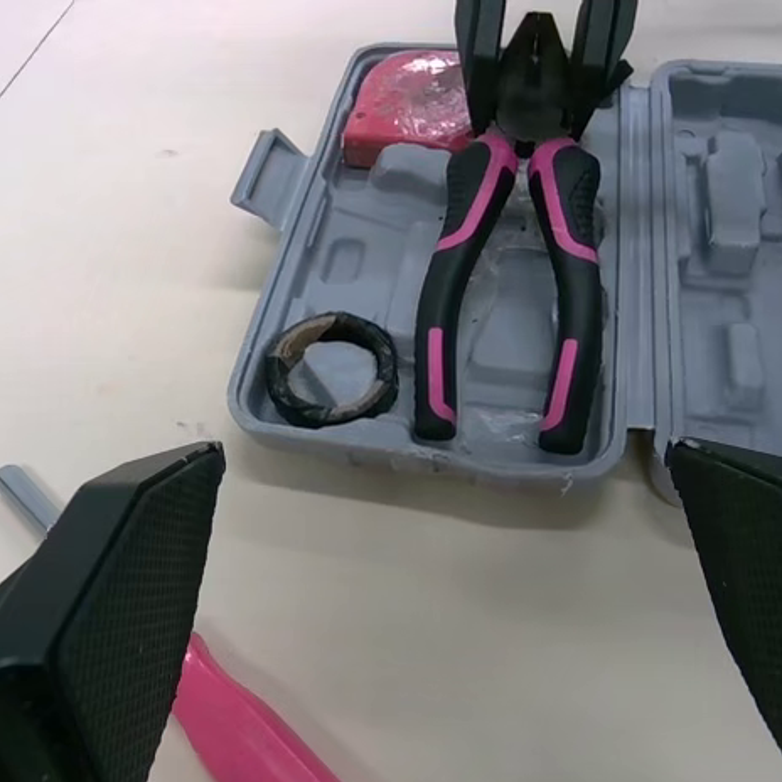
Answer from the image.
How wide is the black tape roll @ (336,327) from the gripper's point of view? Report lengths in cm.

approximately 4.2 cm

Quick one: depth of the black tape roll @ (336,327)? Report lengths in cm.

approximately 22.5 cm

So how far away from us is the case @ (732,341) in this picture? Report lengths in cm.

approximately 21.5 cm

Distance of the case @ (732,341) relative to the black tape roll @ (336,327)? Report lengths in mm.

approximately 130 mm

